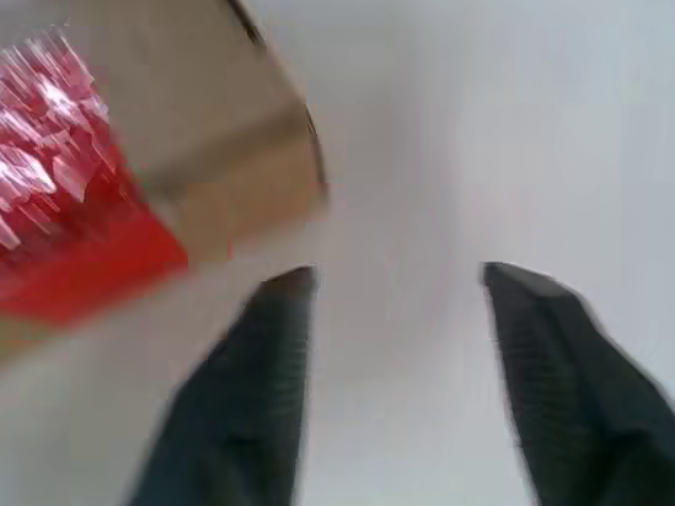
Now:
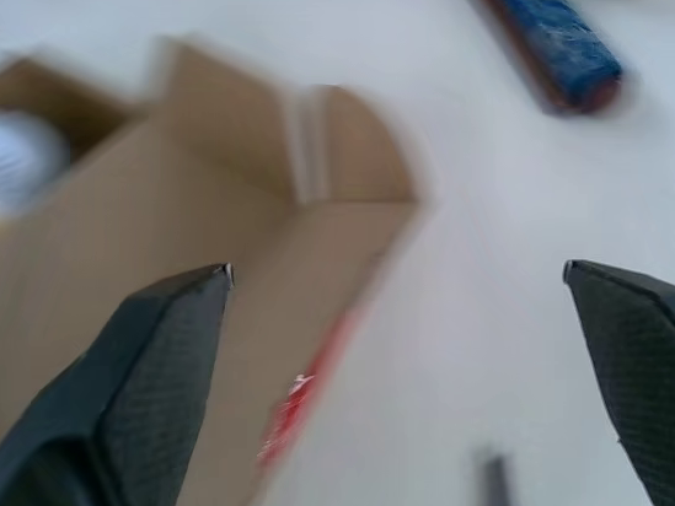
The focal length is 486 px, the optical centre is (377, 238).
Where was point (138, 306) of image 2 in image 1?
on the gripper
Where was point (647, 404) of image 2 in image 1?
on the gripper
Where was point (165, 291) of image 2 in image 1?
on the gripper
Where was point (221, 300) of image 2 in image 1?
on the gripper
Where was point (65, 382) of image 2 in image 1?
on the gripper
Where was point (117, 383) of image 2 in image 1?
on the gripper
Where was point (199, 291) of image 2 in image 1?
on the gripper
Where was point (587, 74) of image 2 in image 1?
out of view
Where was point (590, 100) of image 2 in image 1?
out of view
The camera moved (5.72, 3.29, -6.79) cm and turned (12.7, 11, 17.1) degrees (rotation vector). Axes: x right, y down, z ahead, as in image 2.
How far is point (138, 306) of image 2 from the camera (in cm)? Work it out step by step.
Same point in image 1: it moves with the camera, so can't triangulate
Estimated depth ≈ 7.1 cm
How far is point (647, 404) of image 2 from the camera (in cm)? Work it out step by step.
Same point in image 1: it moves with the camera, so can't triangulate
Estimated depth ≈ 7.3 cm
